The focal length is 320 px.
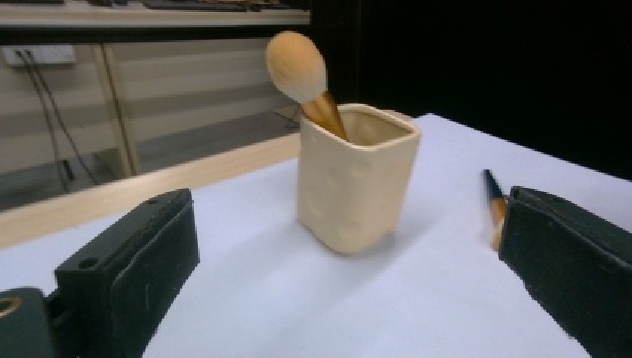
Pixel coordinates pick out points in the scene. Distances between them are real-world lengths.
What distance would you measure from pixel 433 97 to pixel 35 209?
114.0 centimetres

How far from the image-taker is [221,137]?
192.6 centimetres

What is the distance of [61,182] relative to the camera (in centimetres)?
138.0

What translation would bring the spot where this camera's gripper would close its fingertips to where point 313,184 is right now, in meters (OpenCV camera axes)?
(-0.012, -0.004, 0.161)

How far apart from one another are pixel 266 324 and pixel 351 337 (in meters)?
0.06

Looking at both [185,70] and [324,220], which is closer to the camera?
[324,220]

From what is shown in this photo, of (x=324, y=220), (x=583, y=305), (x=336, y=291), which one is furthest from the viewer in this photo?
(x=324, y=220)

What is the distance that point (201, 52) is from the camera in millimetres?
1377

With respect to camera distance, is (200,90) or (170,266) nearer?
(170,266)

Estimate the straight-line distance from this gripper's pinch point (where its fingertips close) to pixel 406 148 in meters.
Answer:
0.15

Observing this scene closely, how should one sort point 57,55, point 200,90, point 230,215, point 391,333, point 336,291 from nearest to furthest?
point 391,333
point 336,291
point 230,215
point 57,55
point 200,90

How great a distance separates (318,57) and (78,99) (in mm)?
1229

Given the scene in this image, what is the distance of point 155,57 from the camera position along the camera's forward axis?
1.26 m

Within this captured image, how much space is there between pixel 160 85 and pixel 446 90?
1.11m

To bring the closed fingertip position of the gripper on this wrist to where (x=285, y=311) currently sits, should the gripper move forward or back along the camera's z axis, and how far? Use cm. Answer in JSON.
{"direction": "forward", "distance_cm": 12.3}

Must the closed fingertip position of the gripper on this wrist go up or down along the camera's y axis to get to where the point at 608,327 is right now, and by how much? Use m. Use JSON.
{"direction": "down", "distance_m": 0.022}

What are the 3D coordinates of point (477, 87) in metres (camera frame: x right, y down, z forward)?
(0.509, -0.292, 1.018)

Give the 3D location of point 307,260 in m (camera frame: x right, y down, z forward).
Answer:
(-0.008, 0.070, 0.280)

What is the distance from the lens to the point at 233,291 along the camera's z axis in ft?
0.81

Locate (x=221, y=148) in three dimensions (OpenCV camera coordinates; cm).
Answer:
(-53.7, -17.6, 182.3)

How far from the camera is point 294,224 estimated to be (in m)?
0.32

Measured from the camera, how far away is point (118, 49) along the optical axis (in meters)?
1.16

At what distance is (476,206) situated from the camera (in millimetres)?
377

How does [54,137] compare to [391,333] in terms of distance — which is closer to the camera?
[391,333]

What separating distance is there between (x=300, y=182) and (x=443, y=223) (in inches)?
6.47

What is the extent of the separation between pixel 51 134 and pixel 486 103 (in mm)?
1457

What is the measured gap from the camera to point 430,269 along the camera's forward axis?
28.5 centimetres
